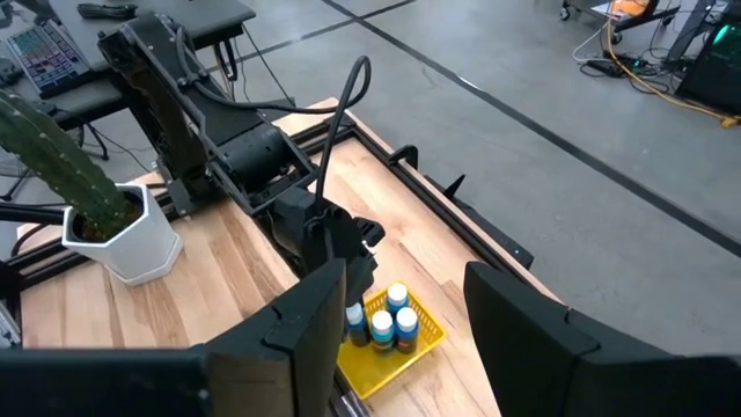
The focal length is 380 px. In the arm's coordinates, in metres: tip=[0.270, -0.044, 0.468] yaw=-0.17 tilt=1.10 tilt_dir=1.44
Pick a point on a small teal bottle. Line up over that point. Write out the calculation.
Small teal bottle: pixel (408, 322)
Going straight down, the gripper lands: below the picture
Offset right in the picture ≈ 0.013 m
Offset up in the picture ≈ 0.169 m
Picture right, in the arm's axes = (cos(yaw), sin(yaw)) = (cos(-0.17), sin(-0.17)) = (0.986, -0.169)
Picture up, in the arm's axes = (-sin(yaw), cos(yaw)) = (0.169, 0.986)
Move = offset right × picture right + offset up × picture up = 0.013 × (0.986, -0.169) + 0.169 × (0.169, 0.986) = (0.041, 0.164) m
Goal = tip + move = (0.270, -0.044) + (0.041, 0.164) = (0.311, 0.120) m
Length of the move = √(0.041² + 0.164²) = 0.169 m
Lined up before moving (within 0.02 m)? 0.169 ≥ 0.02, so no
